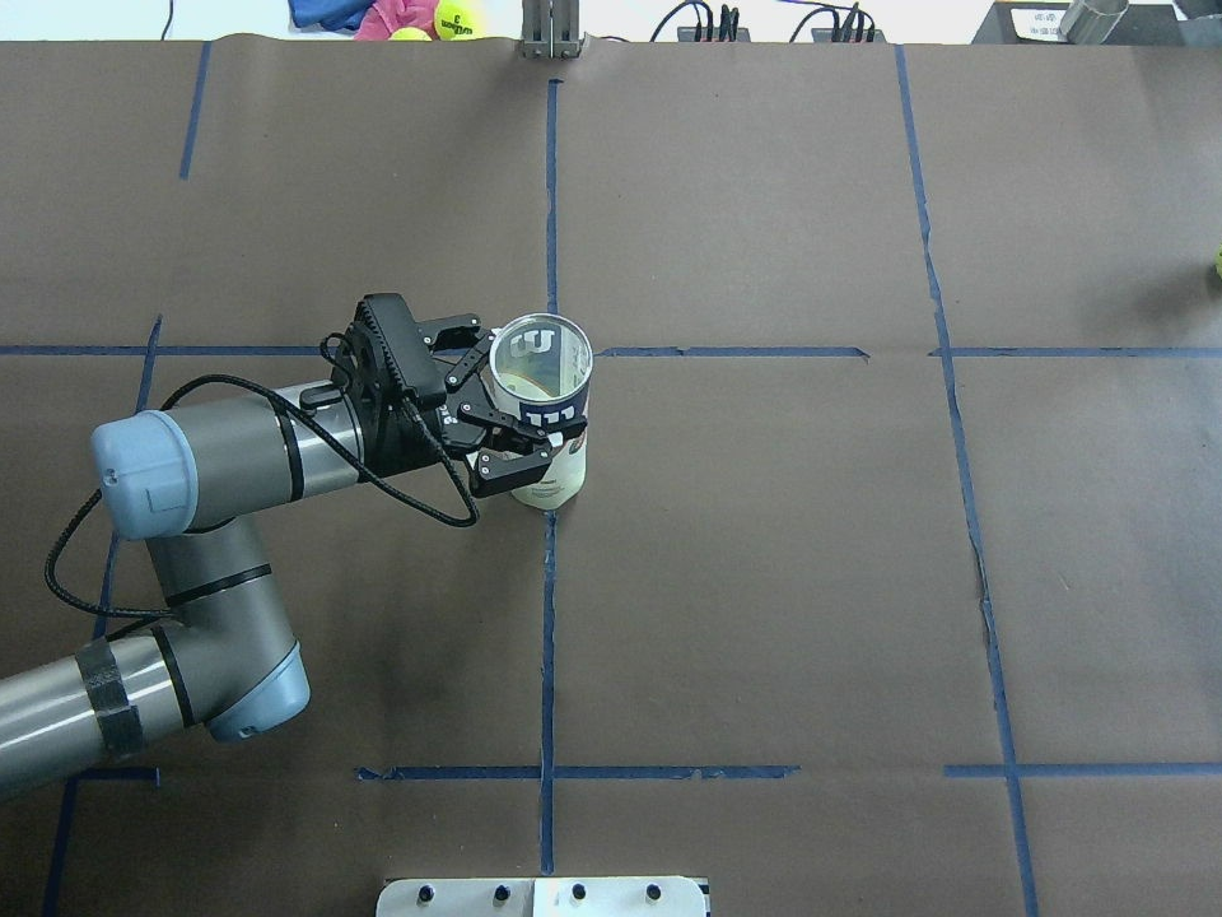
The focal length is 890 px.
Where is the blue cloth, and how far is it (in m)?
(343, 14), 1.170 m
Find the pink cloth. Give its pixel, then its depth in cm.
(383, 18), 116.0 cm
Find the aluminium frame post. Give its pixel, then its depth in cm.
(550, 28), 99.0 cm
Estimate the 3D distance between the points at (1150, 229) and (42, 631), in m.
1.169
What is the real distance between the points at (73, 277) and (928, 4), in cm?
112.5
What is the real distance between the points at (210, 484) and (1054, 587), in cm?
72.7
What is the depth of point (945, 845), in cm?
73.7
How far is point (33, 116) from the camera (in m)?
0.996
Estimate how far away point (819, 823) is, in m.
0.742
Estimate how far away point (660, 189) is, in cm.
97.5
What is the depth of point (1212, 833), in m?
0.742
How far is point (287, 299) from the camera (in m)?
0.919
